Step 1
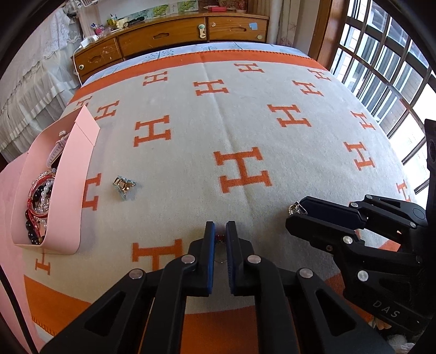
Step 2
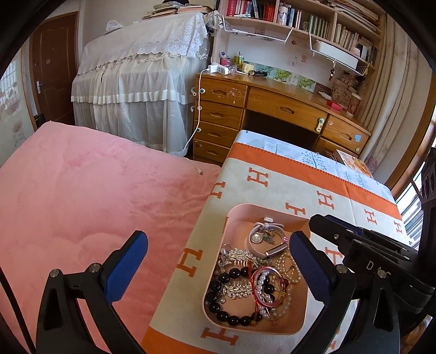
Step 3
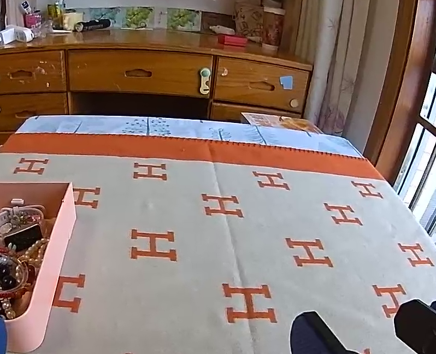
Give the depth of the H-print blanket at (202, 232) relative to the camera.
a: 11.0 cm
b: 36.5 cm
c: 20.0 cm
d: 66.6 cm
b
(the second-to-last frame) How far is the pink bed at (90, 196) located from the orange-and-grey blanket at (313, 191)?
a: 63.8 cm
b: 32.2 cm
a
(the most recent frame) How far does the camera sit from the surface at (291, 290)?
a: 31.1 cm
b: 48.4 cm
a
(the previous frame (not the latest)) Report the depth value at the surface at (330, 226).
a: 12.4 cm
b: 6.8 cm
a
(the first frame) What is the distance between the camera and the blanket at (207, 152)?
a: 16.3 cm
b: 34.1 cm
a
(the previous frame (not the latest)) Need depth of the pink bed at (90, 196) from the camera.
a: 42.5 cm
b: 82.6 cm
a
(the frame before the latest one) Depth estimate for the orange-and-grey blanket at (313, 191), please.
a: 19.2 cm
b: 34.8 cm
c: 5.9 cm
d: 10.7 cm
b
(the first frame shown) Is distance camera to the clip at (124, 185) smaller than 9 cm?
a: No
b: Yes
a
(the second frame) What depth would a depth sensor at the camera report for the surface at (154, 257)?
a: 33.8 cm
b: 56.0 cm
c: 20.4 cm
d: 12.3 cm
a
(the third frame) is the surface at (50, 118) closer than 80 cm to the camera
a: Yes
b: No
a
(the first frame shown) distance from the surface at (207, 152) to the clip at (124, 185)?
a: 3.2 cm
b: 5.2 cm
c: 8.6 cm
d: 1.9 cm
c
